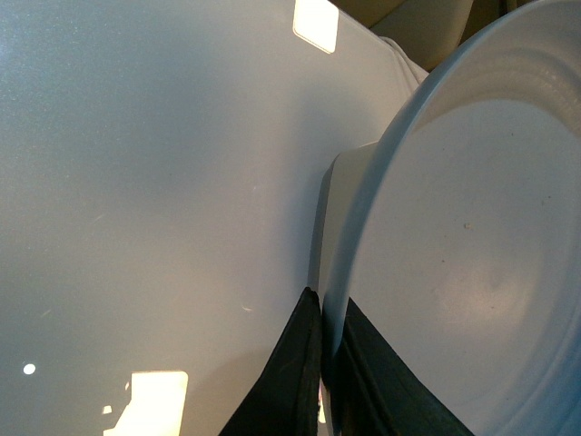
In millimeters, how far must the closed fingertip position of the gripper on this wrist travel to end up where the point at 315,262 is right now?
336

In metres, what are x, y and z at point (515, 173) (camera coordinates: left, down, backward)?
(-0.091, -0.020, -0.145)

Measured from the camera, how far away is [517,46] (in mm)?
116

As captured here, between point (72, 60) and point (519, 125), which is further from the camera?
point (72, 60)

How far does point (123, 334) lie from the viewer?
313mm

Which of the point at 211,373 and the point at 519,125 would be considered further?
the point at 211,373

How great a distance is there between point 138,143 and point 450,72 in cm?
30.9

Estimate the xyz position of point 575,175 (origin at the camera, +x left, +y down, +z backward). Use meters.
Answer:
(-0.130, -0.022, -0.164)

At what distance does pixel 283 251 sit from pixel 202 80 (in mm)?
202

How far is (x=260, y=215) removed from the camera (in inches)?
15.79

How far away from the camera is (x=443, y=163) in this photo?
12.3cm

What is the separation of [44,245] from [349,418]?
29.6 centimetres

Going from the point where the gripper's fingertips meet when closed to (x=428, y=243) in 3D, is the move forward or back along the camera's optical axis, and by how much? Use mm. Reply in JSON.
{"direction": "forward", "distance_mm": 24}

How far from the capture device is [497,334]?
0.523ft

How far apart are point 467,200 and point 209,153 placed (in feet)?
0.949

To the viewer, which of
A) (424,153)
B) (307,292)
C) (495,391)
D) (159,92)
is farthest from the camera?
(159,92)

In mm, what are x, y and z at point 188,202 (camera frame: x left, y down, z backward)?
(100, -21, -357)

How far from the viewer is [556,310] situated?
0.587 feet

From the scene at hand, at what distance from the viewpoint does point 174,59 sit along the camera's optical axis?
36.0 cm

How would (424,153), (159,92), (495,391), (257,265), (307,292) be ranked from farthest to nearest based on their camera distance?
(257,265)
(159,92)
(495,391)
(424,153)
(307,292)

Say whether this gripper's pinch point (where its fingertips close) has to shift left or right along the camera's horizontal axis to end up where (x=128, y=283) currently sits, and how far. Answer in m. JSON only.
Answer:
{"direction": "left", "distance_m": 0.152}

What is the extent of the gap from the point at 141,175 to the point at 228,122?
0.363 feet

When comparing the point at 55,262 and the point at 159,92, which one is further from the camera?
the point at 159,92

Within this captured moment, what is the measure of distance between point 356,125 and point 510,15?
398 mm

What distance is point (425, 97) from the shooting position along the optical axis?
0.083 metres

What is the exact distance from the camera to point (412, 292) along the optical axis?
0.414ft

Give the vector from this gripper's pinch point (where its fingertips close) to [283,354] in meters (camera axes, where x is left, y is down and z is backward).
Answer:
(0.010, 0.005, 0.028)
